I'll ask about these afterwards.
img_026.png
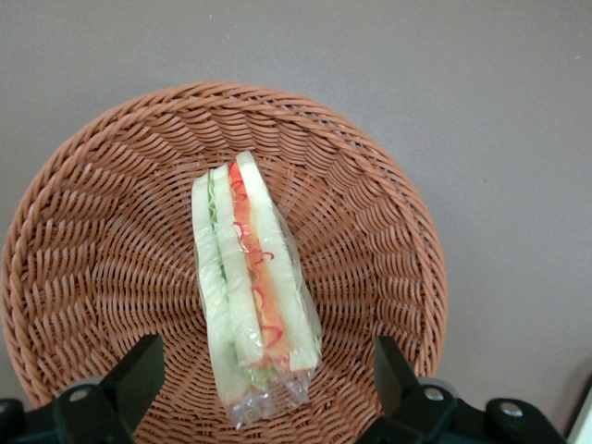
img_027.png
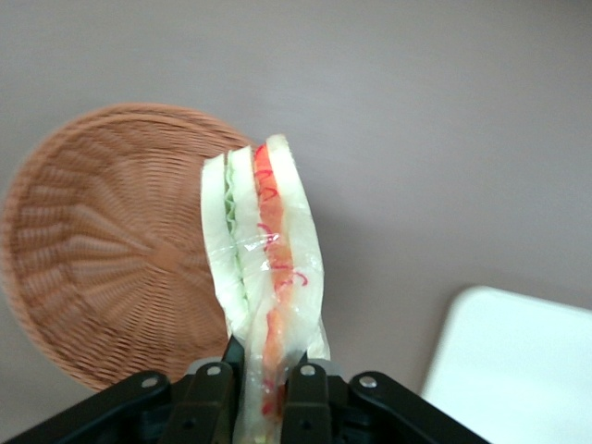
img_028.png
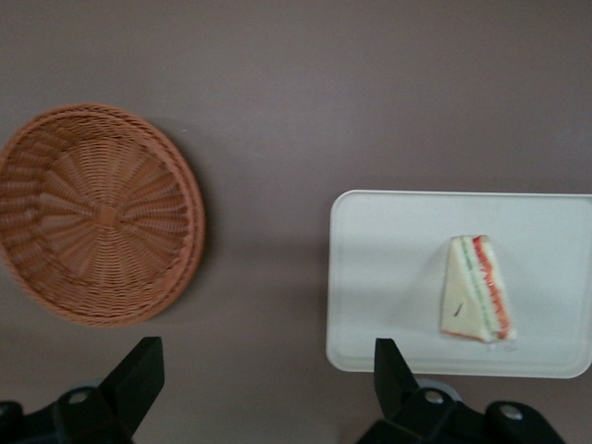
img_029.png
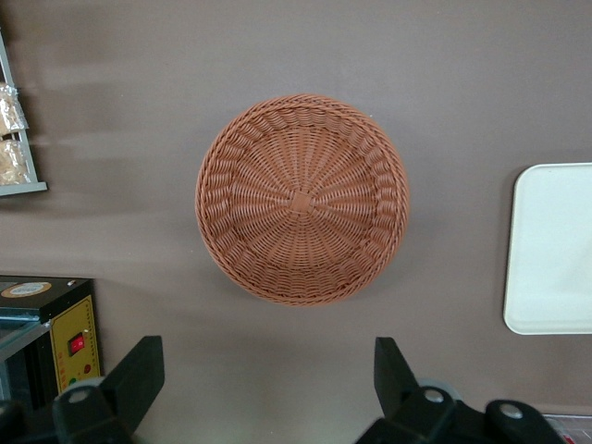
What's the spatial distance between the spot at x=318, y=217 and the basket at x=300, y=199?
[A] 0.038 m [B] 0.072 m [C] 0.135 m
A
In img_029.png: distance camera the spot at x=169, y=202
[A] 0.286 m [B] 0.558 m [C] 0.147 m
B
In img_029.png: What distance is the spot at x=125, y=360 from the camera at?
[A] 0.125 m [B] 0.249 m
A
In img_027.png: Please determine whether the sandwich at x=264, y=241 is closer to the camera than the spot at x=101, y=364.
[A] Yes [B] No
A
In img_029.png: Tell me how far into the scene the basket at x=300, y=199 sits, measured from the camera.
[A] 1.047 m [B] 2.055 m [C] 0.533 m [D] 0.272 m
C
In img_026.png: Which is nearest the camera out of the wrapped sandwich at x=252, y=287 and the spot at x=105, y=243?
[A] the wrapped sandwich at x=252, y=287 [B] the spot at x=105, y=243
A
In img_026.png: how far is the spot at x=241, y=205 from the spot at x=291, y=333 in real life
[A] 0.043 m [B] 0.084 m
B
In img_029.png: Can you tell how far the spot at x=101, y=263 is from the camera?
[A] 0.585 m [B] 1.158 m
A
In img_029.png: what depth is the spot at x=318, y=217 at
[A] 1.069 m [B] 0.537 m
B
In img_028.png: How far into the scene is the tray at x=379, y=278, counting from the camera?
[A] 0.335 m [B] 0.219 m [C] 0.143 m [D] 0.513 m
D
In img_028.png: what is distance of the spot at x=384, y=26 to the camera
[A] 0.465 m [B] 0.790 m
A
